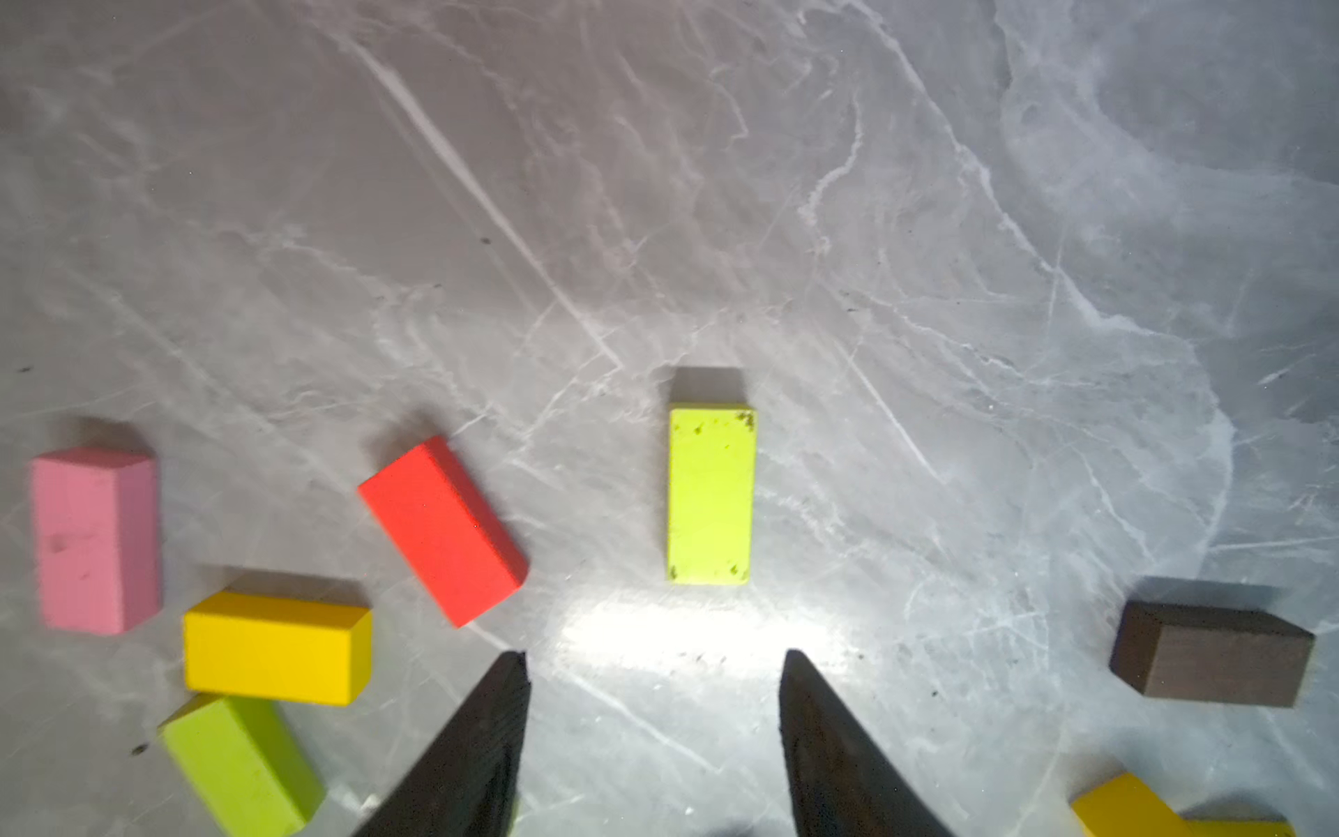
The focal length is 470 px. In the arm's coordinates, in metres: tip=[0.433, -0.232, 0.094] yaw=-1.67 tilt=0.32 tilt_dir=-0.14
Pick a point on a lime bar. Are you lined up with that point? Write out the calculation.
Lime bar: at (710, 496)
Going straight down, the gripper lands at: (644, 515)
Offset right in the picture ≈ 0.023 m
Offset up in the picture ≈ 0.012 m
Picture right, in the arm's axes = (cos(yaw), sin(yaw)) = (cos(-1.67), sin(-1.67)) = (-0.099, -0.995)
Picture up, in the arm's axes = (-sin(yaw), cos(yaw)) = (0.995, -0.099)
Move = offset right × picture right + offset up × picture up = 0.023 × (-0.099, -0.995) + 0.012 × (0.995, -0.099) = (0.010, -0.024) m
New position = tip + move = (0.433, -0.232) + (0.010, -0.024) = (0.443, -0.256) m
Length of the move = √(0.010² + (-0.024)²) = 0.026 m
Lined up (within 0.02 m)? 0.026 ≥ 0.02, so no
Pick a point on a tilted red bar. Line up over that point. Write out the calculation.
Tilted red bar: at (441, 529)
Going straight down, the gripper lands at: (644, 515)
Offset right in the picture ≈ -0.071 m
Offset up in the picture ≈ 0.001 m
Picture right, in the arm's axes = (cos(yaw), sin(yaw)) = (cos(-1.67), sin(-1.67)) = (-0.099, -0.995)
Picture up, in the arm's axes = (-sin(yaw), cos(yaw)) = (0.995, -0.099)
Move = offset right × picture right + offset up × picture up = -0.071 × (-0.099, -0.995) + 0.001 × (0.995, -0.099) = (0.008, 0.071) m
New position = tip + move = (0.433, -0.232) + (0.008, 0.071) = (0.441, -0.161) m
Length of the move = √(0.008² + 0.071²) = 0.071 m
Lined up before moving (within 0.02 m)? 0.071 ≥ 0.02, so no
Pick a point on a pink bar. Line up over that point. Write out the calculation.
Pink bar: at (98, 539)
Going straight down, the gripper lands at: (644, 515)
Offset right in the picture ≈ -0.194 m
Offset up in the picture ≈ -0.002 m
Picture right, in the arm's axes = (cos(yaw), sin(yaw)) = (cos(-1.67), sin(-1.67)) = (-0.099, -0.995)
Picture up, in the arm's axes = (-sin(yaw), cos(yaw)) = (0.995, -0.099)
Move = offset right × picture right + offset up × picture up = -0.194 × (-0.099, -0.995) + (-0.002) × (0.995, -0.099) = (0.017, 0.193) m
New position = tip + move = (0.433, -0.232) + (0.017, 0.193) = (0.450, -0.039) m
Length of the move = √(0.017² + 0.193²) = 0.194 m
Lined up before moving (within 0.02 m)? 0.194 ≥ 0.02, so no
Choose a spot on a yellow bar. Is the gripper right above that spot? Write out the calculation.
Yellow bar: at (276, 647)
Going straight down, the gripper lands at: (644, 515)
Offset right in the picture ≈ -0.136 m
Offset up in the picture ≈ -0.043 m
Picture right, in the arm's axes = (cos(yaw), sin(yaw)) = (cos(-1.67), sin(-1.67)) = (-0.099, -0.995)
Picture up, in the arm's axes = (-sin(yaw), cos(yaw)) = (0.995, -0.099)
Move = offset right × picture right + offset up × picture up = -0.136 × (-0.099, -0.995) + (-0.043) × (0.995, -0.099) = (-0.029, 0.140) m
New position = tip + move = (0.433, -0.232) + (-0.029, 0.140) = (0.404, -0.092) m
Length of the move = √((-0.029)² + 0.140²) = 0.143 m
Lined up (within 0.02 m)? 0.143 ≥ 0.02, so no
